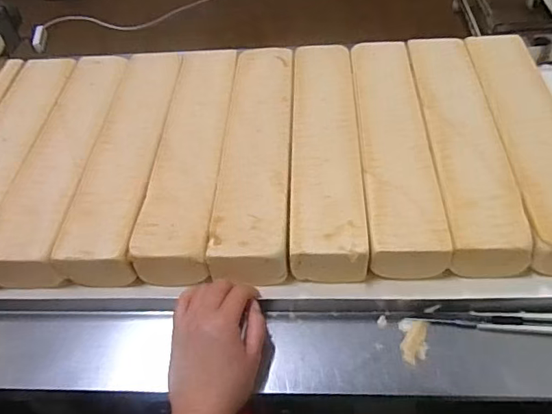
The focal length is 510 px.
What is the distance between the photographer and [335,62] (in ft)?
2.263

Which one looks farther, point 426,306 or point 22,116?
point 22,116

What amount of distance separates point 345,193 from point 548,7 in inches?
94.00

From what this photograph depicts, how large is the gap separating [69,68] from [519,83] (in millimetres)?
605

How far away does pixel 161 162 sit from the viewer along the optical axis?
22.70 inches

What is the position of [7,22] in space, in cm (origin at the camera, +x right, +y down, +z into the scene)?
(-39.9, -27.5, 75.5)

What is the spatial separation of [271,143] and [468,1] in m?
2.226

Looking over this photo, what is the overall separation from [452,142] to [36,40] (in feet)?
8.351

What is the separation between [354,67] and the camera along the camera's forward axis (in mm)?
683

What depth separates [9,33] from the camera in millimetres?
759

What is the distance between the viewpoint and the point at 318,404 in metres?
1.107

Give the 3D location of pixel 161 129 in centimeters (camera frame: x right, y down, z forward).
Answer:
(-14.0, -9.5, 61.8)

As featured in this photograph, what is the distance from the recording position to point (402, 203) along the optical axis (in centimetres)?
51.8

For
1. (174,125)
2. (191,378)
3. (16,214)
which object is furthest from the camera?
(174,125)

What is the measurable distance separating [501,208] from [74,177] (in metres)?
0.458

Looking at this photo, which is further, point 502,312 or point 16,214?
point 16,214

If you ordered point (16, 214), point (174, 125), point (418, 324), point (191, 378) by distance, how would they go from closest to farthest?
point (191, 378)
point (418, 324)
point (16, 214)
point (174, 125)

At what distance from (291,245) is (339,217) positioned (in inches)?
2.26

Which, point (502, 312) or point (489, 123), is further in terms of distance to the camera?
point (489, 123)

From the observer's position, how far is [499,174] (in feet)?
1.744

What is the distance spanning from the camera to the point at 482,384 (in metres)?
0.445

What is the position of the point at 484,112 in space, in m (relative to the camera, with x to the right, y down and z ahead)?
(0.249, -0.113, 0.602)

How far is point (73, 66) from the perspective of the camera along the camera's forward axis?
0.724 meters
